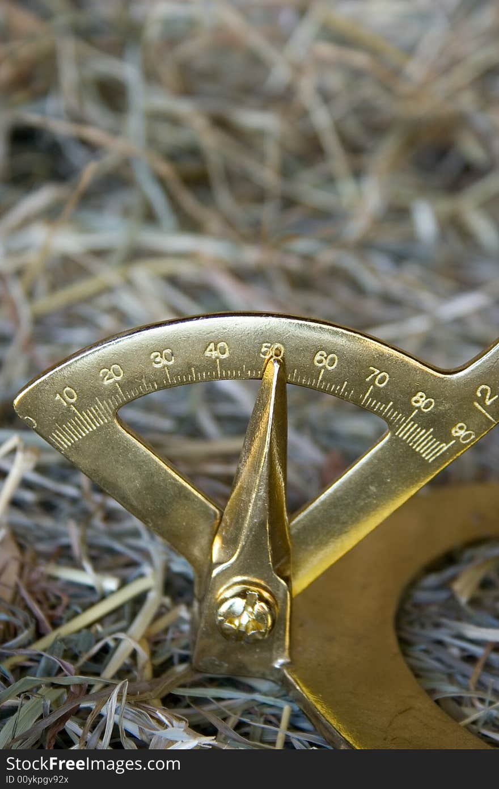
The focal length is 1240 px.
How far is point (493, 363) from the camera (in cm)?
10.9
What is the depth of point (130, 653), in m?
0.117
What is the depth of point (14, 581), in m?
0.123
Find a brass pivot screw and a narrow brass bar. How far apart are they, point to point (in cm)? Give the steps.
Brass pivot screw: at (246, 615), depth: about 11.0 cm
Narrow brass bar: at (252, 552), depth: about 11.0 cm
Gap in the image plane: about 0.6 cm
Depth gap = 11.0 - 11.0 = 0.0 cm
Distance = sqrt(gap in the image plane^2 + depth gap^2) = sqrt(0.6^2 + 0.0^2) = 0.6 cm
